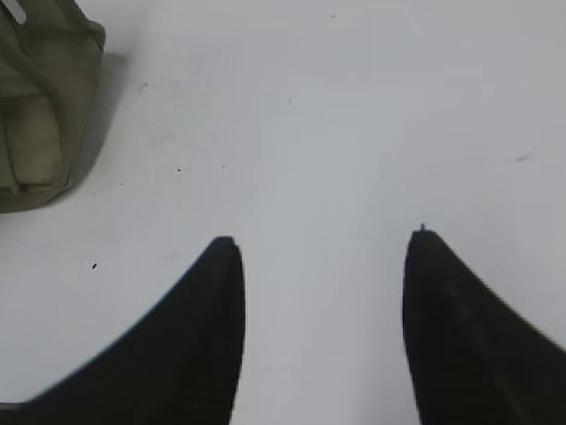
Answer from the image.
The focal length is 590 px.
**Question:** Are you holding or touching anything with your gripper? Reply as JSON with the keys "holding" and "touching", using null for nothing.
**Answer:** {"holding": null, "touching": null}

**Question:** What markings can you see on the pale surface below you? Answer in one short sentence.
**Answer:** It has a few small dark specks and faint scuffs scattered across it.

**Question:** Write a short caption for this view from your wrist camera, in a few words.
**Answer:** Open gripper above a white surface

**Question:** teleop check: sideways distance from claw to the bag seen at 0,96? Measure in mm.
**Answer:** left by 192

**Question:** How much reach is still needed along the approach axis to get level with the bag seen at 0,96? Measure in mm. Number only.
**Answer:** 252

